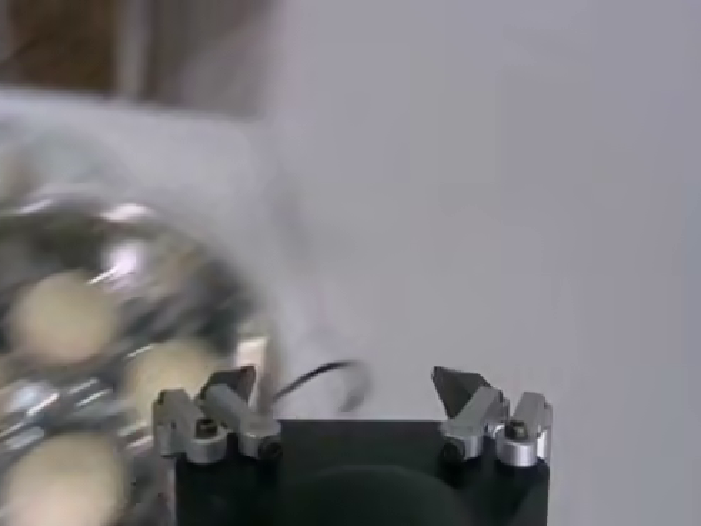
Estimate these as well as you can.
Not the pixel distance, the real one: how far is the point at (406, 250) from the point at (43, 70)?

102.6 cm or so.

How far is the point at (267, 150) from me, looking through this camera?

Its depth is about 66.9 cm.

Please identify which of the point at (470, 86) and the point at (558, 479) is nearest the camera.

It looks like the point at (558, 479) is nearer.

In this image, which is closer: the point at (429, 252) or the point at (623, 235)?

The point at (623, 235), I think.

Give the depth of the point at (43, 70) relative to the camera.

About 105.5 cm.

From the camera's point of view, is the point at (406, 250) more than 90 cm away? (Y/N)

N

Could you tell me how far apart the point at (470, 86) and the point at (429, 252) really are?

Best guess: 17.1 cm.

